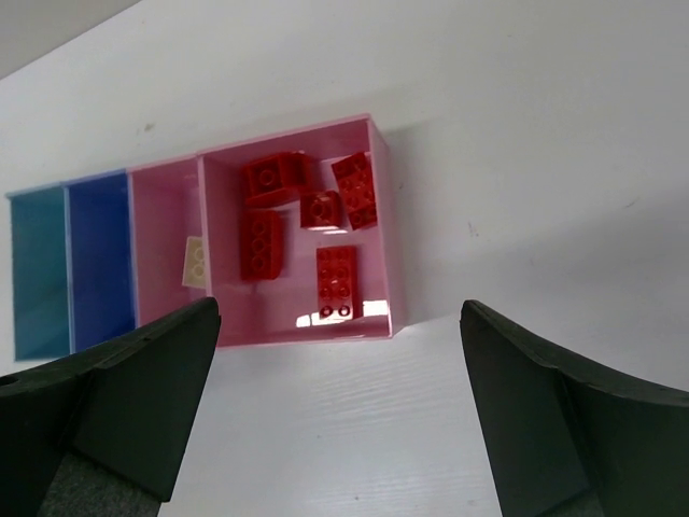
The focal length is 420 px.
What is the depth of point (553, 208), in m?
0.342
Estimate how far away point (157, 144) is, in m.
0.452
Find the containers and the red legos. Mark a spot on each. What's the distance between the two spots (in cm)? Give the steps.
Containers: at (385, 232), depth ≈ 31.1 cm
Red legos: at (336, 282), depth ≈ 36.3 cm
Offset across the image ≈ 5.6 cm
Depth offset = 36.3 - 31.1 = 5.2 cm
Straight-line distance = sqrt(offset across the image^2 + depth offset^2) = sqrt(5.6^2 + 5.2^2) = 7.6 cm
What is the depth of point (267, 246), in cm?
38.4
